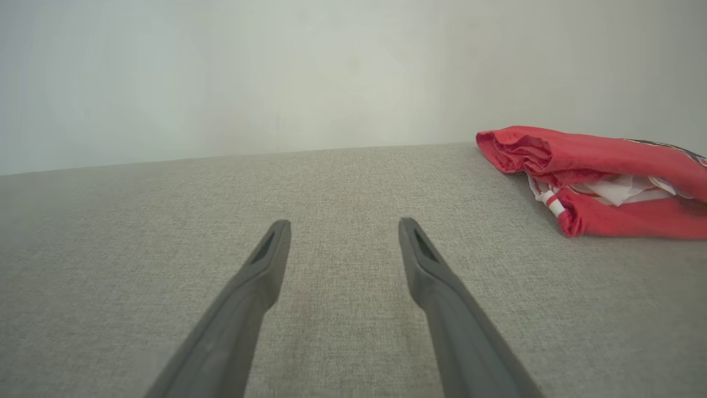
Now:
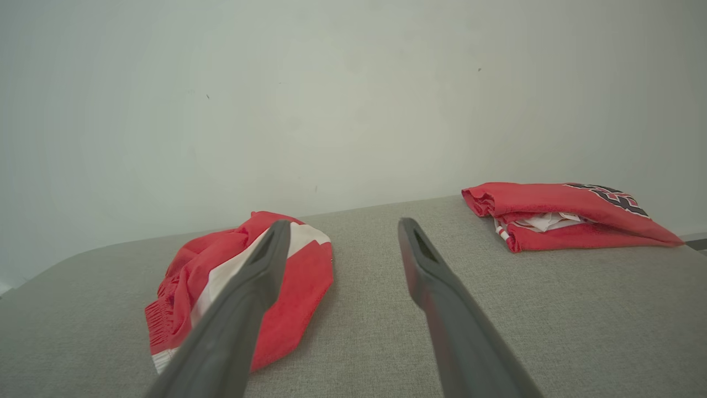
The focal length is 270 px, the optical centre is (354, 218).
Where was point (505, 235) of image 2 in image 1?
[557, 207]
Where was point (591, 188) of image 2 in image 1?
[669, 147]
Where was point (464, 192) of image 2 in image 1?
[481, 136]
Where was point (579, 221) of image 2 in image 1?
[671, 194]
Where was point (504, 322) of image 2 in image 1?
[574, 383]
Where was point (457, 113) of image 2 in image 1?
[477, 26]
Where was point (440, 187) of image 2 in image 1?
[439, 133]
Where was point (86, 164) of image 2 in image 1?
out of view
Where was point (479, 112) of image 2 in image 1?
[507, 29]
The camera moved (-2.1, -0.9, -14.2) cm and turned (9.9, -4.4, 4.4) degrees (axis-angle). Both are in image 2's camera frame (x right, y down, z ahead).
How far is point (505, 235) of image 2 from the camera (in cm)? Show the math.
Same point in image 1: (557, 207)
Lens distortion: small
With the camera's turn undone = (557, 207) rotated by (-9.9, 4.4, -4.4) degrees = (592, 237)
Shift in x = 592 - 505 = 87 px
Pixels from centre = 592 - 354 = 238 px
Depth = (focal length * move right - pixels from centre * move ahead) / shift = (270 * (-2.1) - 238 * (-14.2)) / 87 = (-567 - (-3379.6)) / 87 = 2812.6 / 87 = 32.3 cm
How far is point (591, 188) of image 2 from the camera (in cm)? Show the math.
Same point in image 1: (669, 147)
Lens distortion: too large to triangulate
Depth by eye ≈ 36.9 cm
